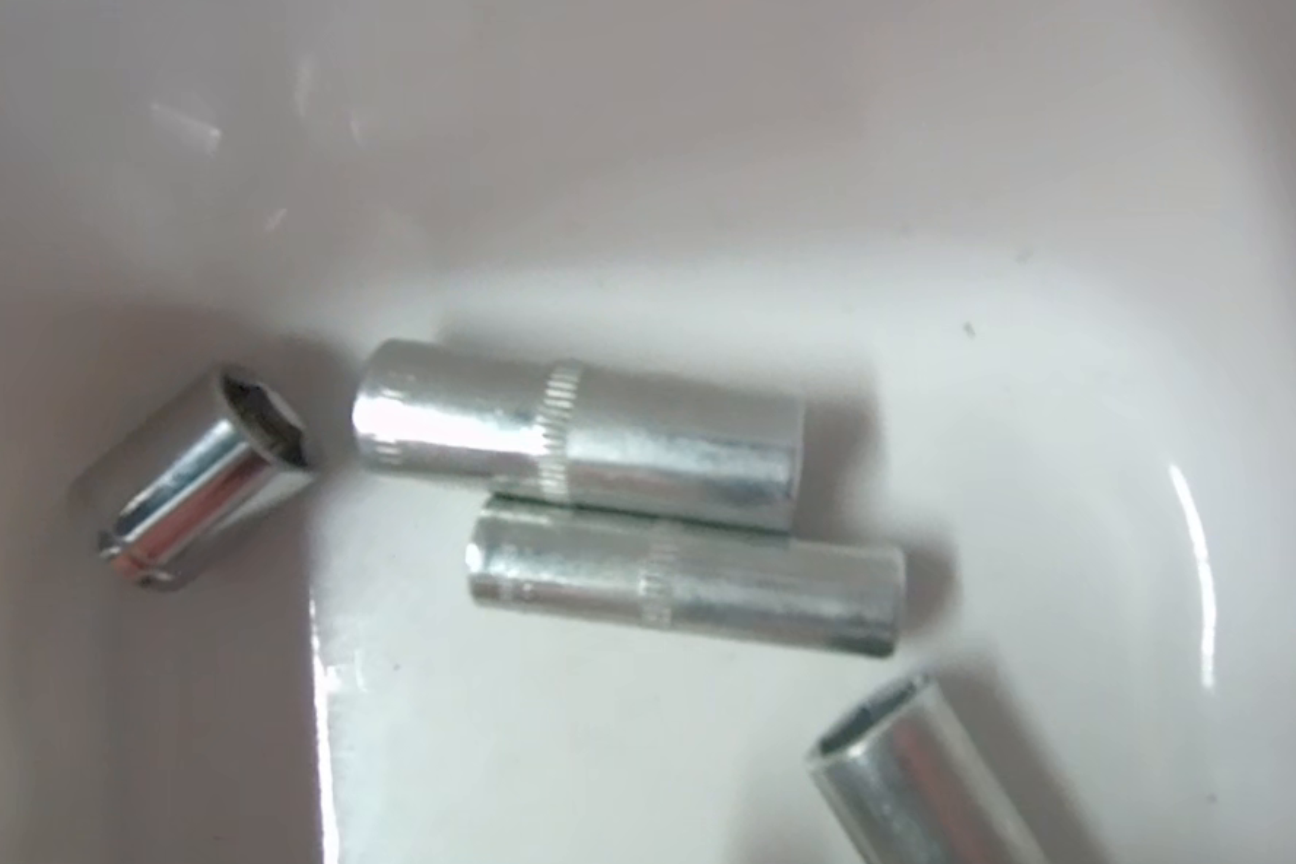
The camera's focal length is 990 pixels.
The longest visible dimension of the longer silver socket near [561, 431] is 5.0 cm.
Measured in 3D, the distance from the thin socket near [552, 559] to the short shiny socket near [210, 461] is 3.8 cm.
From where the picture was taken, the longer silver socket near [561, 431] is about 10.8 cm away.
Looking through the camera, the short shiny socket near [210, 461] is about 10.8 cm away.
